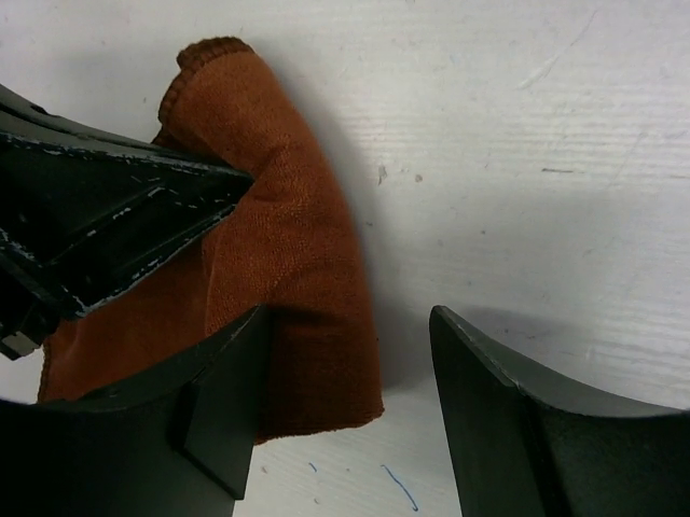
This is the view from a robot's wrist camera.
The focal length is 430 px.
Please determine how far apart the surface at (173, 236) and the surface at (516, 308) are.
A. 7.9 cm
B. 4.7 cm
C. 22.8 cm
D. 13.5 cm
D. 13.5 cm
Could you estimate how far the surface at (480, 421) is from the camera?
A. 1.8 cm
B. 9.2 cm
C. 5.4 cm
D. 3.1 cm
B. 9.2 cm
Pick the farther one: the surface at (352, 268) or the surface at (312, 490).
A. the surface at (312, 490)
B. the surface at (352, 268)
A. the surface at (312, 490)
Find the real distance, not the image one, between the surface at (312, 490) and the surface at (352, 268).
A. 12.3 cm
B. 39.0 cm
C. 21.9 cm
A. 12.3 cm
I need to know if the surface at (193, 421) is closer than 20 cm to the camera.
A. Yes
B. No
A. Yes
From this vantage point, how far off is the surface at (516, 308)?
A. 26.6 cm
B. 46.1 cm
C. 8.9 cm
D. 15.4 cm
D. 15.4 cm
